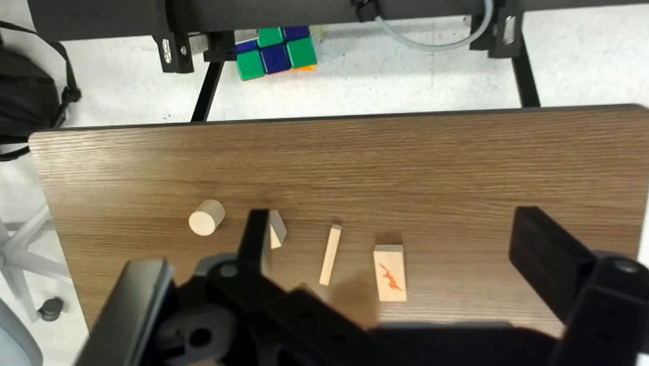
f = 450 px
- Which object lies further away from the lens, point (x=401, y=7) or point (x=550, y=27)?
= point (x=550, y=27)
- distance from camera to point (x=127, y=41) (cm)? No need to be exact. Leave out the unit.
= 122
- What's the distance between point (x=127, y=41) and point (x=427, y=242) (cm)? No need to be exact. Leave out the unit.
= 110
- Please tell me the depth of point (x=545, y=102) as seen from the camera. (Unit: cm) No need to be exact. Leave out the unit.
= 100
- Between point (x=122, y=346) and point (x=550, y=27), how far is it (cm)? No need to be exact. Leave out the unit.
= 106
